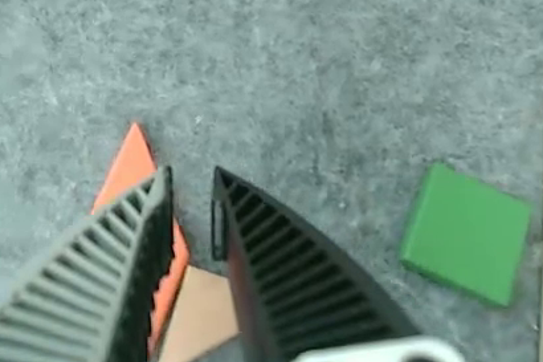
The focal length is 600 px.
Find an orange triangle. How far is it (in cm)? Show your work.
Position in the image: (203, 324)
Endpoints: (170, 321), (228, 339)
Apparent size = sqrt((228 - 170)^2 + (339 - 321)^2) = 61 px
True size: about 1.8 cm
Distance from the camera = focal length * true size / apparent size = 600 * 1.8 / 61 = 17.7 cm
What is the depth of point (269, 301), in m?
0.092
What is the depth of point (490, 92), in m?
0.223
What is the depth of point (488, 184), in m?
0.210
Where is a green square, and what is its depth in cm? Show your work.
Position in the image: (464, 238)
Endpoints: (414, 211), (520, 255)
Apparent size = sqrt((520 - 414)^2 + (255 - 211)^2) = 115 px
True size: about 3.6 cm
Distance from the camera = focal length * true size / apparent size = 600 * 3.6 / 115 = 18.8 cm
